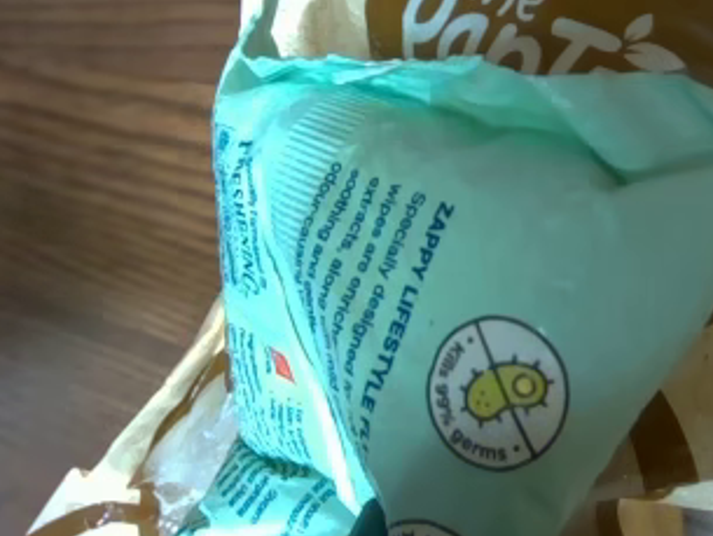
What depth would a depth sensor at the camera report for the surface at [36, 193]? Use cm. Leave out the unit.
23.4
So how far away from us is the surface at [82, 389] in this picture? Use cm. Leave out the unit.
25.1
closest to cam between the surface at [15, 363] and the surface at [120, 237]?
surface at [120, 237]
